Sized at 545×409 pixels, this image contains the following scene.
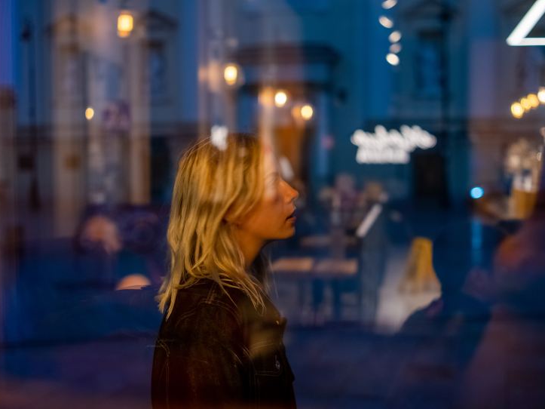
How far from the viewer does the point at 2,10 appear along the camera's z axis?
8.00m

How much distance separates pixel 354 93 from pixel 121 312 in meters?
9.31

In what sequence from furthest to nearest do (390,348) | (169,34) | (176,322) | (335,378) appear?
(169,34), (390,348), (335,378), (176,322)

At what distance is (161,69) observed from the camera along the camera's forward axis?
12330mm

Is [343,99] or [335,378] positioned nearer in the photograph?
[335,378]

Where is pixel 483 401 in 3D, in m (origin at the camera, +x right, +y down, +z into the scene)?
(1.19, 1.11, 4.18)

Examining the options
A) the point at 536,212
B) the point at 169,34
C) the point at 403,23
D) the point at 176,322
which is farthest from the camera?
the point at 169,34

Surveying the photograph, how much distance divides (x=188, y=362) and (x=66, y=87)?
567 inches

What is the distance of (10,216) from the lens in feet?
41.2

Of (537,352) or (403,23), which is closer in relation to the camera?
(537,352)

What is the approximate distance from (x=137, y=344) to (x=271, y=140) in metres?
7.54

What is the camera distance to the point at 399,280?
6.23 m

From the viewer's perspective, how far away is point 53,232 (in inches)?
548

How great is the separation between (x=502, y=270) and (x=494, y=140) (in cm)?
616

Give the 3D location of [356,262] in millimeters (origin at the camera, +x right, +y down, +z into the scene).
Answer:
(739, 505, 6494)

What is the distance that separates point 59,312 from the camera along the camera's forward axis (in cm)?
581

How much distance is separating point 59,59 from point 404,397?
1248 centimetres

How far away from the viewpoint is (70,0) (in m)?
14.4

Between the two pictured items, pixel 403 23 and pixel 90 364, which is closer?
pixel 90 364

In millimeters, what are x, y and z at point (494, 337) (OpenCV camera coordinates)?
(1682, 1010, 5638)

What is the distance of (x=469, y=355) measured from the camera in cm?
540

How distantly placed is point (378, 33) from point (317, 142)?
7.18 ft

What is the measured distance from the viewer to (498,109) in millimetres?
10055
